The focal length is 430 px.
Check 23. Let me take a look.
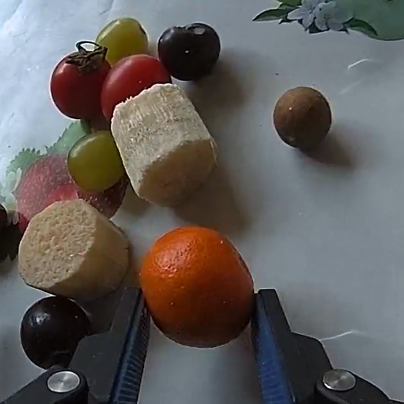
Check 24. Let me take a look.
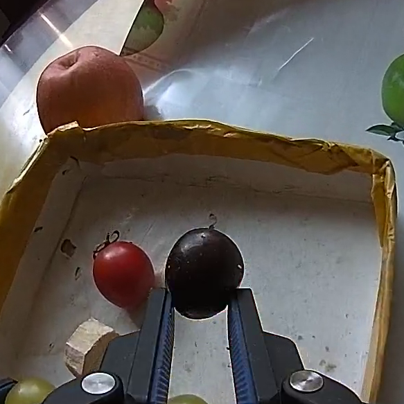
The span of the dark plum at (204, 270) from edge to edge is 0.9 inches.
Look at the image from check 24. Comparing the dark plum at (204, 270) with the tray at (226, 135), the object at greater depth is the tray.
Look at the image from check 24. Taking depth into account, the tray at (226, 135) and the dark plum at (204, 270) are 3.9 inches apart.
